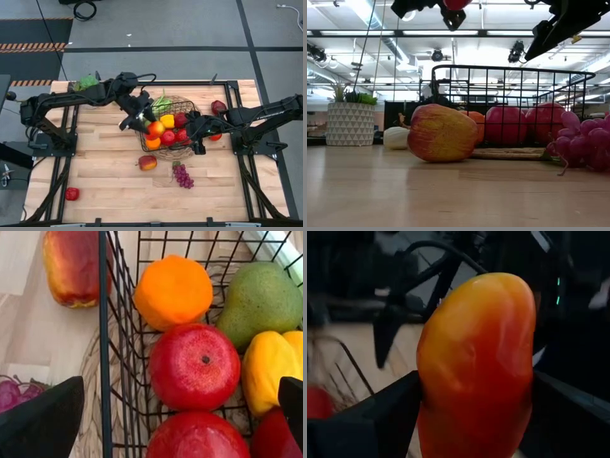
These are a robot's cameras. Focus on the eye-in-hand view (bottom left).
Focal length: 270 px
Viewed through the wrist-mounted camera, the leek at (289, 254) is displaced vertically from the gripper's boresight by 38 millimeters up.
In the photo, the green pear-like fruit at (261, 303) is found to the right of the gripper.
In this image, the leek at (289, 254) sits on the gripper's right.
